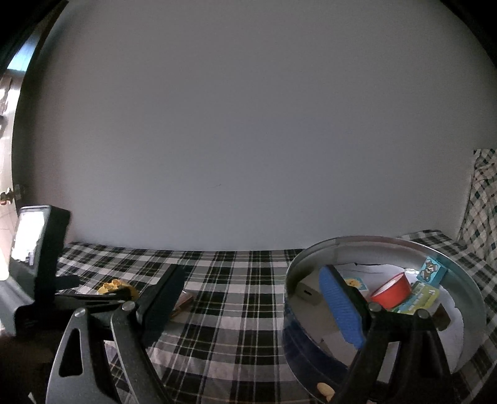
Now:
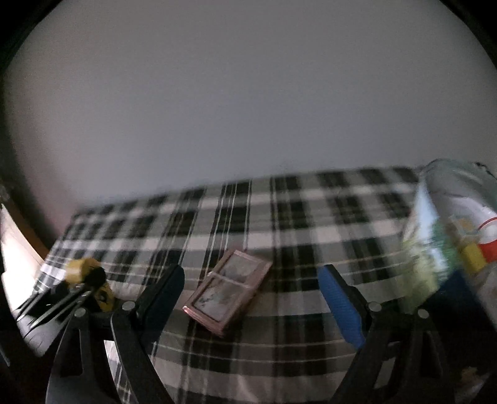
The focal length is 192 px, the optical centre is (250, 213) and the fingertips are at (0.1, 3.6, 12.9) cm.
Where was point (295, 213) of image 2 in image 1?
[221, 275]
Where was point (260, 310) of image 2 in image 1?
[179, 319]
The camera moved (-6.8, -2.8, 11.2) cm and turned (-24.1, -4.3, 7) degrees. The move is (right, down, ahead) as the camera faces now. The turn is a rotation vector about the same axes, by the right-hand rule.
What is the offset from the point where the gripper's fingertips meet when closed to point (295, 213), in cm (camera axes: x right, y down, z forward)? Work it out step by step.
Match in image 1: (221, 275)
Lens distortion: small
Without the rotation = (221, 275) rotated by (24.1, 4.3, -7) degrees = (239, 194)
Parallax in x = 239 - 295 = -56 px
Pixels from centre = 239 - 250 = -11 px
Depth = (focal length · move right - pixels from centre · move ahead) / parallax = (192 · (-6.8) - (-11) · 11.2) / (-56) = (-1305.6 - (-123.2)) / (-56) = -1182.4 / (-56) = 21.1 cm
Right of the camera = (x - centre x) · depth / focal length = (295 - 250) · 21.1 / 192 = 4.9 cm
Down from the camera = (y - centre y) · depth / focal length = (213 - 213) · 21.1 / 192 = 0.0 cm
From the fingertips = (right, down, depth) - fingertips = (4.9, 0.0, 21.1) - (0.1, 3.6, 12.9) = (4.8, -3.6, 8.2) cm
Is that point where the fingertips would close? no
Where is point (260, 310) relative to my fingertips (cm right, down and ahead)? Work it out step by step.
Match in image 1: (179, 319)
Lens distortion: too large to triangulate
Depth ≈ 13.1 cm
Right of the camera ≈ 0.8 cm
Down from the camera ≈ 7.3 cm
From the fingertips = (right, down, depth) - fingertips = (0.8, 7.3, 13.1) - (0.1, 3.6, 12.9) = (0.7, 3.7, 0.2) cm
Is that point where the fingertips would close? no
